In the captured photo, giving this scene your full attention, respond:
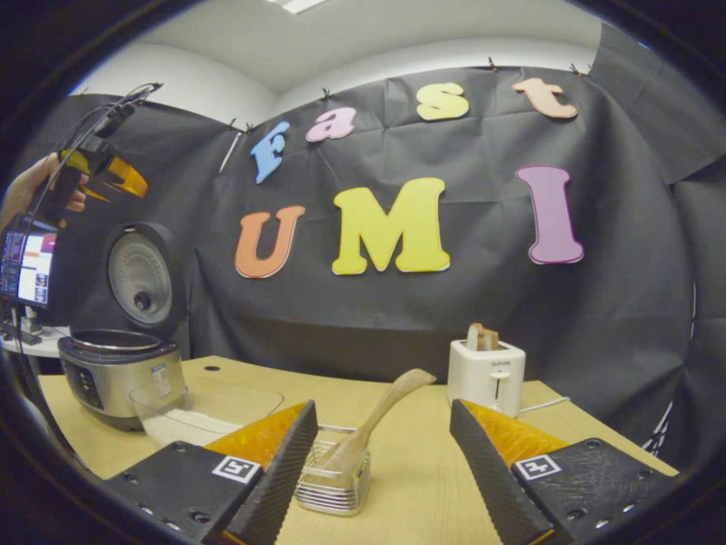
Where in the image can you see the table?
(423,496)

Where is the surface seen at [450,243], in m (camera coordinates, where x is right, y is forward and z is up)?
(0.235, 0.684, 0.092)

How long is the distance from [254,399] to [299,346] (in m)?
0.304

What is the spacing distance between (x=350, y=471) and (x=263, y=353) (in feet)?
2.594

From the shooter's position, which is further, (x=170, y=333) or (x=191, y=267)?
(x=191, y=267)

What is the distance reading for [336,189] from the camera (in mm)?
887

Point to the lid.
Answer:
[143,272]

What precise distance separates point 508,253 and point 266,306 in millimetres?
795

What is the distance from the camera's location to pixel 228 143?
1207mm

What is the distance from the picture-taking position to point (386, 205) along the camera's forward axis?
2.580ft

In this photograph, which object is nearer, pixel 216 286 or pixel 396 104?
pixel 396 104

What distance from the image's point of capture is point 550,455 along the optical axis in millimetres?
52

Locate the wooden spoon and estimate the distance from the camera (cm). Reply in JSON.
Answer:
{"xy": [373, 417], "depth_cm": 24.0}

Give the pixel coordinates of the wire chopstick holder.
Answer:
(334, 484)

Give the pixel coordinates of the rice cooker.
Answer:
(117, 372)

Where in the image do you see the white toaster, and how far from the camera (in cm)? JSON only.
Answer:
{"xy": [487, 376], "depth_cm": 41.2}

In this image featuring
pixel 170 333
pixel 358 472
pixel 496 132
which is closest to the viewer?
pixel 358 472

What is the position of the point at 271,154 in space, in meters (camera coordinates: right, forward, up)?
(-0.443, 1.086, 0.634)

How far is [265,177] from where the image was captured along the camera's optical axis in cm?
106.4

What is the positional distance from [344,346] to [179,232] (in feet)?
3.196

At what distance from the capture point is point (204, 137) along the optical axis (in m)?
1.075

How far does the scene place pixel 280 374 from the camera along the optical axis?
0.784m

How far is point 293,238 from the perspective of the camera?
3.013 feet
